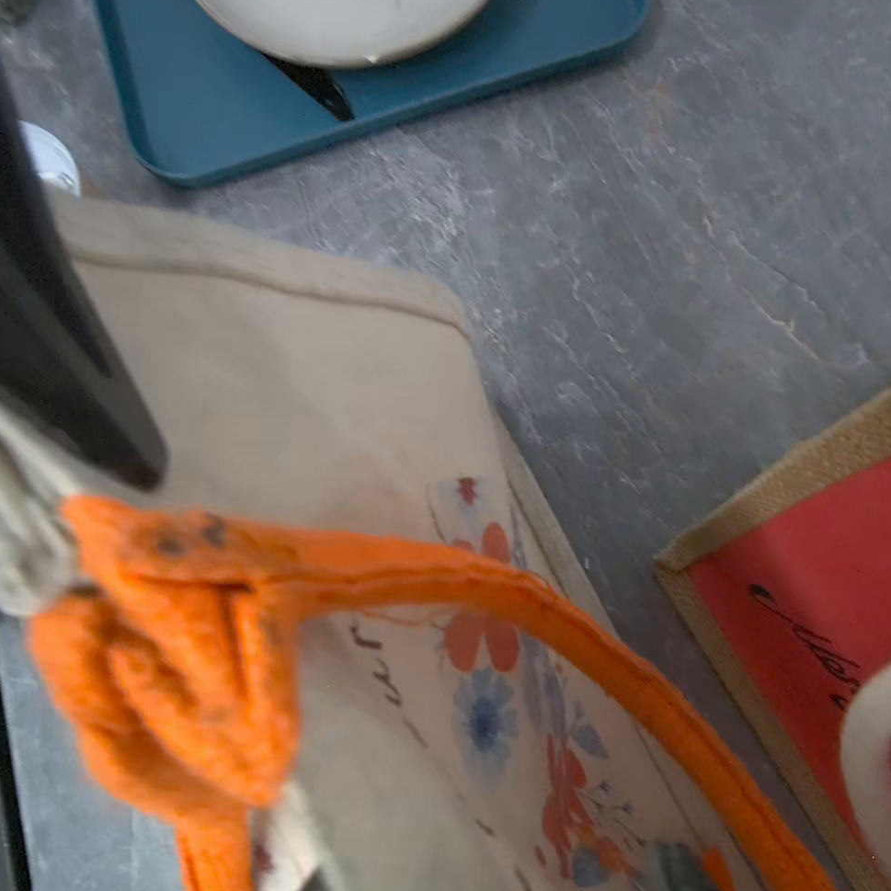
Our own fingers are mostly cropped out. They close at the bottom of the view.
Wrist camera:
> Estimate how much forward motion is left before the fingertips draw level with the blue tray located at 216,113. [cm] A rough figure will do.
Approximately 35 centimetres
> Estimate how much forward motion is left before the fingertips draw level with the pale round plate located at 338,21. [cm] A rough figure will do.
Approximately 37 centimetres
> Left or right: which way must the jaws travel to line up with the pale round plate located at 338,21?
Left
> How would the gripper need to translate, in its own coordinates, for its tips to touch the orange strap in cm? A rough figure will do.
Left: 4 centimetres; up: 5 centimetres; back: 1 centimetre
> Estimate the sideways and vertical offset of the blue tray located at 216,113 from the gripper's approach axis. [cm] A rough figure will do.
Left: 17 centimetres; up: 13 centimetres
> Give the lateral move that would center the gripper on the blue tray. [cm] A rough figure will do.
Left: 17 centimetres
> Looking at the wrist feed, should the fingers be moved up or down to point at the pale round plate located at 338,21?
Up
